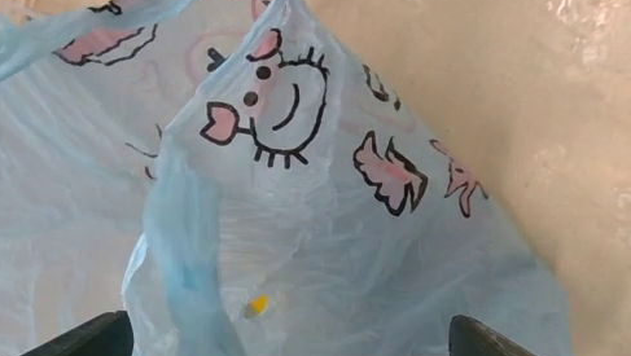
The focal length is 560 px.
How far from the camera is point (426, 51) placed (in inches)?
15.29

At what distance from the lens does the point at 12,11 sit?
601 millimetres

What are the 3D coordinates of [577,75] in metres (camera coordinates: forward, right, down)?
(0.343, 0.159, -0.061)

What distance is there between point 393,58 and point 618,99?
0.146 metres

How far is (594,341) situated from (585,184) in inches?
3.87

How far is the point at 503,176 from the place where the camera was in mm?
364

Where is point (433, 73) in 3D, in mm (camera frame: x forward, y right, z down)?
(386, 80, -70)

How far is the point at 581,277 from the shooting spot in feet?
1.120

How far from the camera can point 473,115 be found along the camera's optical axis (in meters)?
0.373

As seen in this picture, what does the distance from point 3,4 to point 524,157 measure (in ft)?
1.826

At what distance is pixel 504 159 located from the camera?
1.194ft

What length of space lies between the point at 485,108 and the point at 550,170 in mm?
58

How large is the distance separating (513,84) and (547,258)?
0.370 ft

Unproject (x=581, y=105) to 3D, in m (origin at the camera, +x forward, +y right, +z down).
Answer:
(0.342, 0.161, -0.044)

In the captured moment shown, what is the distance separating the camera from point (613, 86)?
0.334 meters

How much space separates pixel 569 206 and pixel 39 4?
53.2cm

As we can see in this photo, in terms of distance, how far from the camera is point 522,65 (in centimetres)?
35.8

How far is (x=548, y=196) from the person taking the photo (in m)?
0.351
